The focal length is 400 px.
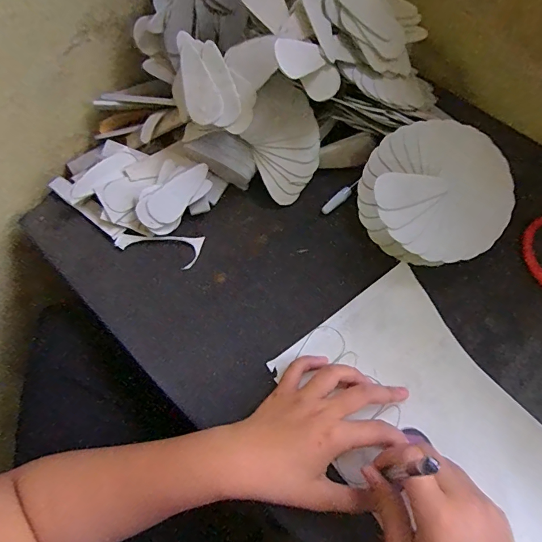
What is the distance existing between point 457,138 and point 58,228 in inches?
15.79

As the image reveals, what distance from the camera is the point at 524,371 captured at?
0.342 metres

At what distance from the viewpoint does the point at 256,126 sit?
393 millimetres

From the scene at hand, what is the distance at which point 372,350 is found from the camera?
0.357 m

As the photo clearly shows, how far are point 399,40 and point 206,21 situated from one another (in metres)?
0.188

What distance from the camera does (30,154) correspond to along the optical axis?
0.412 metres

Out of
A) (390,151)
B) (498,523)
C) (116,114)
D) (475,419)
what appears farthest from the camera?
(116,114)

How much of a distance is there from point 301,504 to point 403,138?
0.323 m

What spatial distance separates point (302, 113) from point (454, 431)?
0.320m

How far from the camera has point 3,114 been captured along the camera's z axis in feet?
1.208

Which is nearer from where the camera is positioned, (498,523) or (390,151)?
(498,523)

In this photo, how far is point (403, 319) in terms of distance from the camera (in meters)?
0.360

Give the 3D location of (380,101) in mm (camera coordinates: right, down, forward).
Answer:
(104, -160, 381)

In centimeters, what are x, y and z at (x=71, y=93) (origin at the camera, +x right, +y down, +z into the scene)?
(-19.4, -17.2, 39.9)

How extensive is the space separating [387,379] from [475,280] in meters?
0.128

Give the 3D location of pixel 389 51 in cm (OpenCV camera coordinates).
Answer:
(11.1, -20.4, 37.6)

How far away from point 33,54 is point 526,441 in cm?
52.0

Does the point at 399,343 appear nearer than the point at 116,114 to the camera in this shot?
Yes

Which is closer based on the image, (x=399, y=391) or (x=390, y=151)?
(x=399, y=391)

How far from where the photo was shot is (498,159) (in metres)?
0.363

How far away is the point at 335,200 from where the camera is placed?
0.411 m

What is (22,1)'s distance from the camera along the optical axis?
1.078ft

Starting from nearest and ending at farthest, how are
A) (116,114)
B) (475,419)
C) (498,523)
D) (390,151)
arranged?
(498,523) < (475,419) < (390,151) < (116,114)
